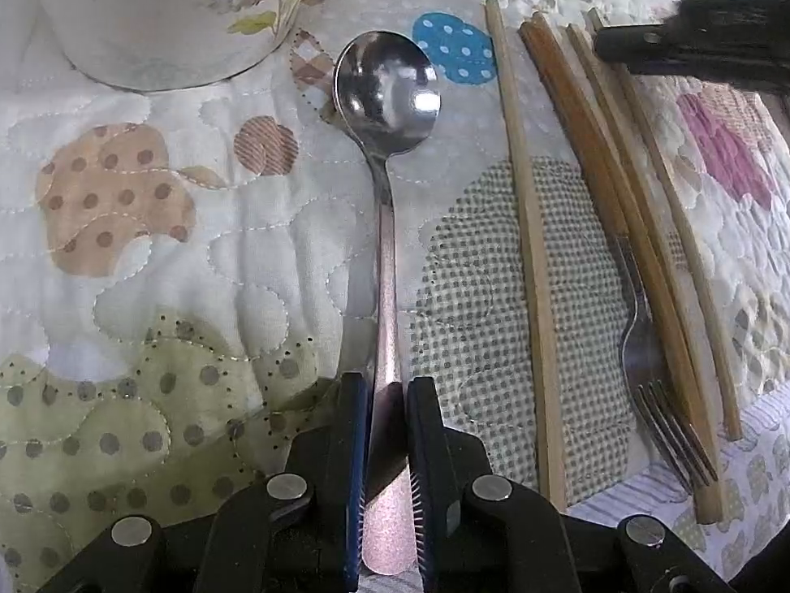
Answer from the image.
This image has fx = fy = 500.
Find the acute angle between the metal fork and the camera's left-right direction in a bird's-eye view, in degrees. 69
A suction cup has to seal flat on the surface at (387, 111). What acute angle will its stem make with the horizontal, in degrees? 68
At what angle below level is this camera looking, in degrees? 62
